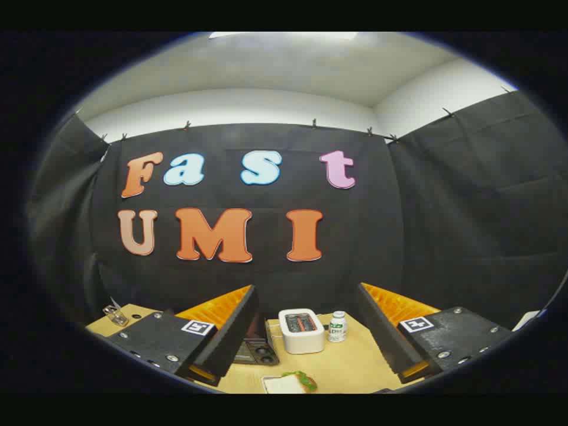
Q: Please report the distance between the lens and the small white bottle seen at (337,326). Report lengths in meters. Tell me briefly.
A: Depth: 0.489 m.
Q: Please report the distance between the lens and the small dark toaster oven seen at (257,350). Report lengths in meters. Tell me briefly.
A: Depth: 0.372 m.
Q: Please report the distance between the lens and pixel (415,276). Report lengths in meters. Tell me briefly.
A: Depth: 0.729 m.
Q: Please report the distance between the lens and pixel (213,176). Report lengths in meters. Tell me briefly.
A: Depth: 0.771 m.
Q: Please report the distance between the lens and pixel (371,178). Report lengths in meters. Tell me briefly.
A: Depth: 0.876 m.
